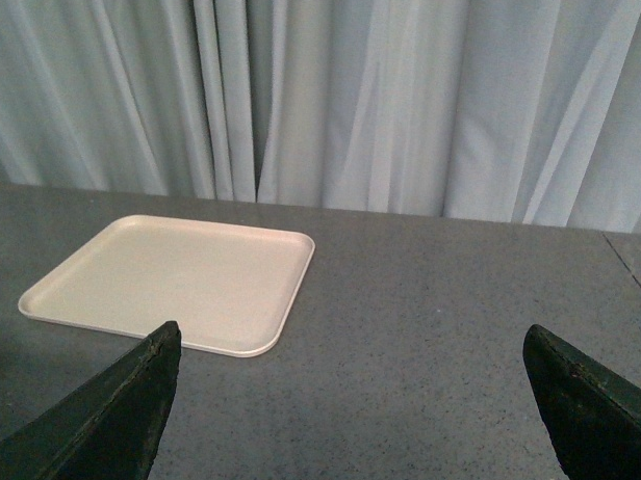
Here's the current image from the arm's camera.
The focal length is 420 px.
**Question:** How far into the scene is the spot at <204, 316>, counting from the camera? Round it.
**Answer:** roughly 46 centimetres

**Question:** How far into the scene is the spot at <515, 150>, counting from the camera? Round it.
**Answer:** roughly 55 centimetres

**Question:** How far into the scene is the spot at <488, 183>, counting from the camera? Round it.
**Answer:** roughly 59 centimetres

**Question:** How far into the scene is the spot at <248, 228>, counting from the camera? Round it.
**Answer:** roughly 60 centimetres

